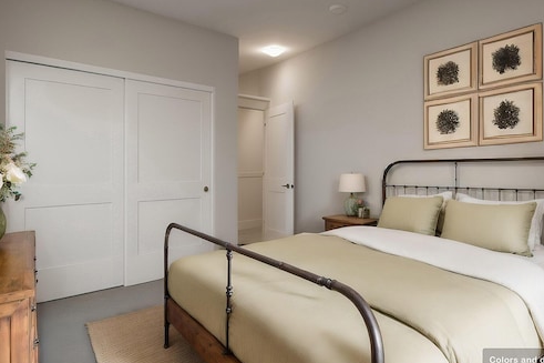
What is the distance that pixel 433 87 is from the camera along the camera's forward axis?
10.4 ft

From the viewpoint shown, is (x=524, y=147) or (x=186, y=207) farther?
(x=186, y=207)

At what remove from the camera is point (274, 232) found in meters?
5.16

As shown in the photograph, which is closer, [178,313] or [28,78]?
[178,313]

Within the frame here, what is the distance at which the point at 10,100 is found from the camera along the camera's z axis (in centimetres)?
305

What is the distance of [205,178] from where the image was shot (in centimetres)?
413

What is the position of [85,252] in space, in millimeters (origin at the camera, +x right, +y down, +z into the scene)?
(-1763, 672, 3463)

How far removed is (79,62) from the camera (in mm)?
3298

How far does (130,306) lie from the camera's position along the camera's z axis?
3117mm

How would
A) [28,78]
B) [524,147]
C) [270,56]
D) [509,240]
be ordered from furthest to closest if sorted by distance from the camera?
[270,56] > [28,78] > [524,147] > [509,240]

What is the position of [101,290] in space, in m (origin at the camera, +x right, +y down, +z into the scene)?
(-1.65, 1.05, 3.53)

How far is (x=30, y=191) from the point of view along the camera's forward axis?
10.4 feet

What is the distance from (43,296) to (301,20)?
369cm

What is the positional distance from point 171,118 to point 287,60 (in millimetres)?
2091

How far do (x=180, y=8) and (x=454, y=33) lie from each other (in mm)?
2692

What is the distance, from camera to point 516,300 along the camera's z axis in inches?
60.8

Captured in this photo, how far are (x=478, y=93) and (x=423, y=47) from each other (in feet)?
2.46

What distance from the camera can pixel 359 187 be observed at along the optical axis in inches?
148

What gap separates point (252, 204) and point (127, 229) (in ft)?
10.5

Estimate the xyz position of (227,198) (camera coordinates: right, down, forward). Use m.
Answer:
(-0.52, 0.20, 4.25)

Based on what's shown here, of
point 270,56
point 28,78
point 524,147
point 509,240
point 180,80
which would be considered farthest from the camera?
point 270,56

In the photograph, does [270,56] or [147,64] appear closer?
[147,64]

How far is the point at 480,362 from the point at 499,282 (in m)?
0.59
